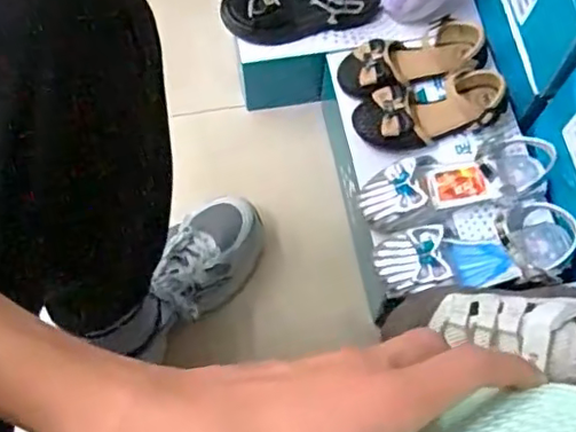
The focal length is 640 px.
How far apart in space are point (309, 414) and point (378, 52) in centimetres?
60.0

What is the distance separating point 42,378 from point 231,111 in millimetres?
736

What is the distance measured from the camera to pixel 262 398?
0.243 metres

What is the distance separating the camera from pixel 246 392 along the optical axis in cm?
24.5

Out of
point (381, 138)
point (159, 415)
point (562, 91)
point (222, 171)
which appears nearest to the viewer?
point (159, 415)

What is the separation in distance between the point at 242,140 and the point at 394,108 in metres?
0.259

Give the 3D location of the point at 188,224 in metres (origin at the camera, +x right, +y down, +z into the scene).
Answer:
(-0.121, 0.010, 0.778)

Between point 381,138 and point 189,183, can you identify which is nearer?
point 381,138

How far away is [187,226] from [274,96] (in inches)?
10.01

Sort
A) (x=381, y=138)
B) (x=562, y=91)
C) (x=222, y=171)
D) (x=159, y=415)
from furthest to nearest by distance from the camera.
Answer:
1. (x=222, y=171)
2. (x=381, y=138)
3. (x=562, y=91)
4. (x=159, y=415)

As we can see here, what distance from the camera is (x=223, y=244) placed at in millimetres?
775

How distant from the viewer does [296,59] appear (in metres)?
0.848

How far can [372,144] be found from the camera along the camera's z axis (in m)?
0.754

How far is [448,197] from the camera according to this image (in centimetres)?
71.8

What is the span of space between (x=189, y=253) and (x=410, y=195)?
26.3cm

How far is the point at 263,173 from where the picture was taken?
89.3 centimetres

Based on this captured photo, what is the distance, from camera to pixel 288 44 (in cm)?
83.8

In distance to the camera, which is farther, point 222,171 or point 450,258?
point 222,171

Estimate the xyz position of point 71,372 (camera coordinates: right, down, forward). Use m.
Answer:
(-0.080, 0.058, 0.235)

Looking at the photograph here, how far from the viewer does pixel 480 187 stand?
0.710 metres

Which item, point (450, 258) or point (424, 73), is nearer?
point (450, 258)

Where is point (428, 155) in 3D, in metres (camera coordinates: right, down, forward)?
(0.163, -0.070, 0.748)

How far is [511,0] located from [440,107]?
0.152m
